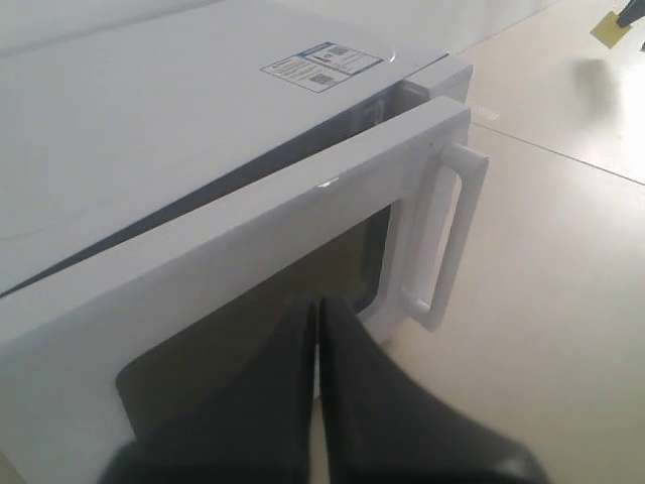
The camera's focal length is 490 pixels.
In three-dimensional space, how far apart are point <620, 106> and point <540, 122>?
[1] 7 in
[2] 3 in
1
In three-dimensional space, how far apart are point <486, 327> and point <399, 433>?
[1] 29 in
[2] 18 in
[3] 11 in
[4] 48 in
2
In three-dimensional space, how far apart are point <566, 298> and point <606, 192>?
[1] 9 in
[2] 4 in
1
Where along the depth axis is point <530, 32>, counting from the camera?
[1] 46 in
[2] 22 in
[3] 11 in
1
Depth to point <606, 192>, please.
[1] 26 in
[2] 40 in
1
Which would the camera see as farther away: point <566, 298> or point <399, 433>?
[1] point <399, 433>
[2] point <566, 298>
2
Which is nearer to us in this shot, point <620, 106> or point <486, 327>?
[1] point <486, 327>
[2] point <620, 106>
1
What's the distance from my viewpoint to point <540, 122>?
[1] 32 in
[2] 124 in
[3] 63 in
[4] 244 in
1
